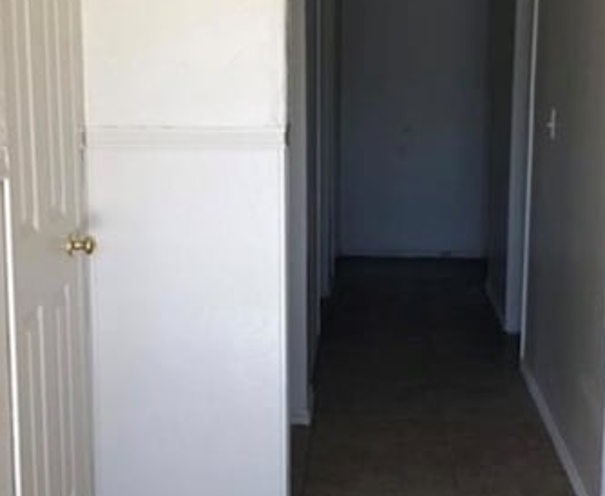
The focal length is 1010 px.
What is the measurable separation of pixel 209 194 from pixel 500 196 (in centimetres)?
276

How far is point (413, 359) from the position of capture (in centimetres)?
457

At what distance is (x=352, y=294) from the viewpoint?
18.8 feet

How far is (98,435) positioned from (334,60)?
3363 millimetres

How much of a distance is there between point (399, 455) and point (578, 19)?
1.60 meters

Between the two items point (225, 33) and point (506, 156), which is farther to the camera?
point (506, 156)

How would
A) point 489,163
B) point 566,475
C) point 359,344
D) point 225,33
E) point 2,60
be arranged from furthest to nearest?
point 489,163
point 359,344
point 566,475
point 225,33
point 2,60

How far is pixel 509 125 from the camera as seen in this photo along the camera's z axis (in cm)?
481

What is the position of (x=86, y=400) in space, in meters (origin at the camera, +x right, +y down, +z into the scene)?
(-0.59, 0.42, 2.82)

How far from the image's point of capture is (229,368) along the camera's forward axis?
112 inches

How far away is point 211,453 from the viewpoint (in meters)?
2.89

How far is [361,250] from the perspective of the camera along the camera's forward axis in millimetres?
6746

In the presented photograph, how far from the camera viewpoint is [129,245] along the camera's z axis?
2.80m

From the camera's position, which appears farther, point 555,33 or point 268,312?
point 555,33

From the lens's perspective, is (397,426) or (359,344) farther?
(359,344)

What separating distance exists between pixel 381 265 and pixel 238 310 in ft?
12.2

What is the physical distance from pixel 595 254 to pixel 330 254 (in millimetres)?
2959

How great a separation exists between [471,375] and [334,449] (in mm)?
985

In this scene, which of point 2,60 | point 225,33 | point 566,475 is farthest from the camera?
point 566,475

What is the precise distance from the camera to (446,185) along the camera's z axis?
6628 millimetres

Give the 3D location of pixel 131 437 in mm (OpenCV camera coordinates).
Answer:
(-479, 531, 2904)

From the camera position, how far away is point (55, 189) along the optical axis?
2.52 meters

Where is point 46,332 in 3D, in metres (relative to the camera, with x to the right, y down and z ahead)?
(-0.61, 0.20, 2.48)
